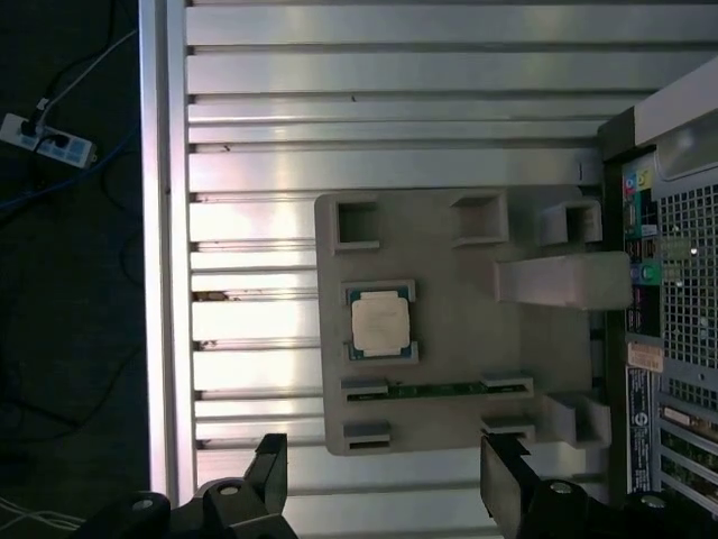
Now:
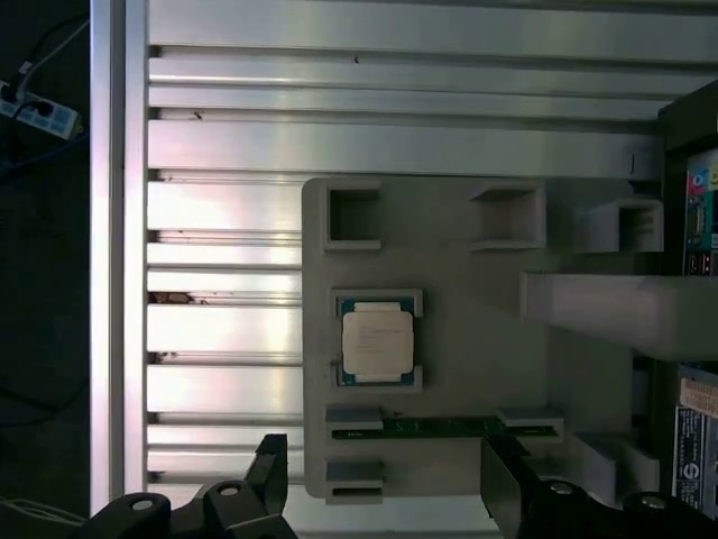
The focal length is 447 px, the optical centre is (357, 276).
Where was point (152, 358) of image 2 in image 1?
[196, 346]
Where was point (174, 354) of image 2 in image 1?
[214, 342]
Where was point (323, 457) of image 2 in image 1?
[340, 422]
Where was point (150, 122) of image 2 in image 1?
[190, 156]
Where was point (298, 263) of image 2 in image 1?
[314, 263]
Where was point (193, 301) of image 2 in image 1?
[228, 298]
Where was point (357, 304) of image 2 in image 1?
[362, 294]
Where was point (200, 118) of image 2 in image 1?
[229, 150]
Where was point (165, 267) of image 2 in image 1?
[205, 272]
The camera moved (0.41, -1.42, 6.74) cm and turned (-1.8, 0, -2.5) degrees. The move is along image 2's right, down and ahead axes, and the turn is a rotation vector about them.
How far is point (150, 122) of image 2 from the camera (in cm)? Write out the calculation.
Same point in image 1: (190, 156)
Lens distortion: small
Corrected for the turn = (190, 156) rotated by (1.8, 0, 2.5) degrees = (194, 134)
Parallax in x = 194 - 150 = 44 px
Pixels from centre = 194 - 357 = -163 px
Depth = (focal length * move right - pixels from centre * move ahead) / parallax = (447 * 0.41 - (-163) * 6.74) / 44 = (183.27 - (-1098.62)) / 44 = 1281.89 / 44 = 29.1 cm
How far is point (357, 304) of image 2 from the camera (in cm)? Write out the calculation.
Same point in image 1: (362, 294)
Lens distortion: small
Corrected for the turn = (362, 294) rotated by (1.8, 0, 2.5) degrees = (362, 280)
Parallax in y = 280 - 304 = -24 px
Pixels from centre = 280 - 276 = 4 px
Depth = (focal length * move down - pixels from centre * move ahead) / parallax = (447 * (-1.42) - 4 * 6.74) / (-24) = (-634.74 - 26.96) / (-24) = -661.7 / (-24) = 27.6 cm
